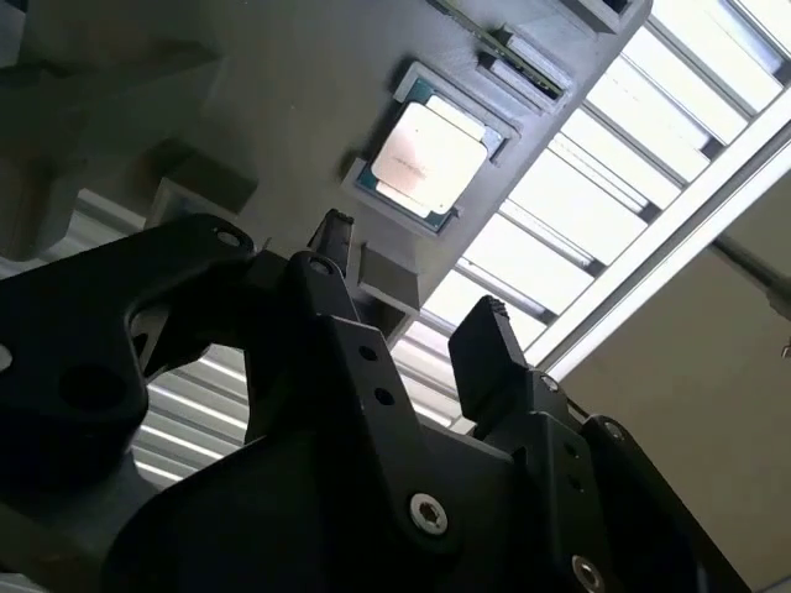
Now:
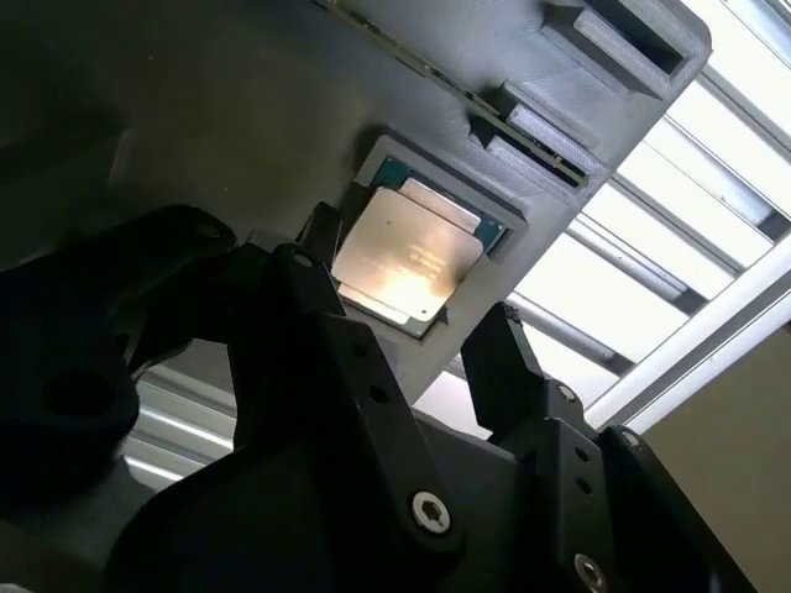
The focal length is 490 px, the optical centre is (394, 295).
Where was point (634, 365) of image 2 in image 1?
[606, 267]
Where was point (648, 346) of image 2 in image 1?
[617, 250]
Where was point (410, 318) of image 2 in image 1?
[431, 212]
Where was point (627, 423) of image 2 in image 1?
[601, 321]
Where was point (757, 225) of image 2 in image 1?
[699, 149]
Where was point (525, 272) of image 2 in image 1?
[519, 179]
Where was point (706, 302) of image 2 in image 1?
[660, 211]
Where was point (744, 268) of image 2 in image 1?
[688, 183]
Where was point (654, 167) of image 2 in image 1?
[616, 97]
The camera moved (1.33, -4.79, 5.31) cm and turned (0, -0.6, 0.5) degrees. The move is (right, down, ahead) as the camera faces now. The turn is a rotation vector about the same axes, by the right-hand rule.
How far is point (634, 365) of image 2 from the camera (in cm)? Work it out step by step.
In image 1: (606, 267)
Lens distortion: small
Without the rotation = (606, 267) rotated by (0, 0.6, -0.5) degrees = (612, 265)
Disparity in y = 265 - 365 = -100 px
Pixels from centre = 265 - 295 = -30 px
Depth = (focal length * move down - pixels from centre * move ahead) / disparity = (490 * (-4.79) - (-30) * 5.31) / (-100) = (-2347.1 - (-159.3)) / (-100) = -2187.8 / (-100) = 21.9 cm
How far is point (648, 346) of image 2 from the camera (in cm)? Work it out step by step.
In image 1: (617, 250)
Lens distortion: small
Without the rotation = (617, 250) rotated by (0, 0.6, -0.5) degrees = (623, 248)
Disparity in y = 248 - 346 = -98 px
Pixels from centre = 248 - 295 = -47 px
Depth = (focal length * move down - pixels from centre * move ahead) / disparity = (490 * (-4.79) - (-47) * 5.31) / (-98) = (-2347.1 - (-249.57)) / (-98) = -2097.53 / (-98) = 21.4 cm
